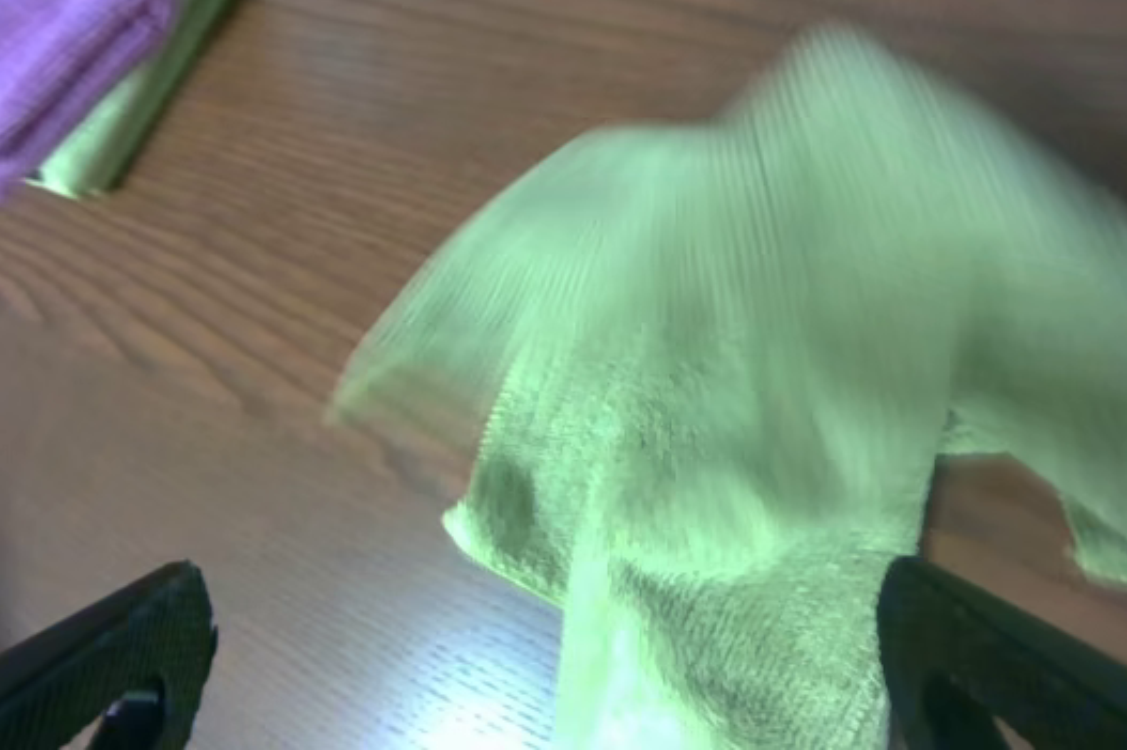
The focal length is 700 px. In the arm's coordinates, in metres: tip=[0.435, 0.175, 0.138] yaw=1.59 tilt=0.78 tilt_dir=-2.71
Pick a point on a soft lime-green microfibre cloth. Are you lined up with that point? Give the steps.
Soft lime-green microfibre cloth: at (807, 291)
Going straight down, the gripper lands at: (694, 584)
Error right in the image ≈ 0.041 m
Error up in the image ≈ 0.090 m
Image right, in the arm's axes = (cos(yaw), sin(yaw)) = (cos(1.59), sin(1.59)) = (-0.019, 1.000)
Image up, in the arm's axes = (-sin(yaw), cos(yaw)) = (-1.000, -0.019)
Move = error right × image right + error up × image up = 0.041 × (-0.019, 1.000) + 0.090 × (-1.000, -0.019) = (-0.091, 0.039) m
Target = tip + move = (0.435, 0.175) + (-0.091, 0.039) = (0.344, 0.214) m
Distance to move = √((-0.091)² + 0.039²) = 0.099 m
Lined up (within 0.02 m)? 0.099 ≥ 0.02, so no
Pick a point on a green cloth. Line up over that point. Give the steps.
Green cloth: at (84, 165)
Going straight down, the gripper lands at: (694, 584)
Error right in the image ≈ -0.296 m
Error up in the image ≈ 0.200 m
Image right, in the arm's axes = (cos(yaw), sin(yaw)) = (cos(1.59), sin(1.59)) = (-0.019, 1.000)
Image up, in the arm's axes = (-sin(yaw), cos(yaw)) = (-1.000, -0.019)
Move = error right × image right + error up × image up = -0.296 × (-0.019, 1.000) + 0.200 × (-1.000, -0.019) = (-0.194, -0.300) m
Target = tip + move = (0.435, 0.175) + (-0.194, -0.300) = (0.241, -0.125) m
Distance to move = √((-0.194)² + (-0.300)²) = 0.357 m
Lined up already (within 0.02 m)? 0.357 ≥ 0.02, so no
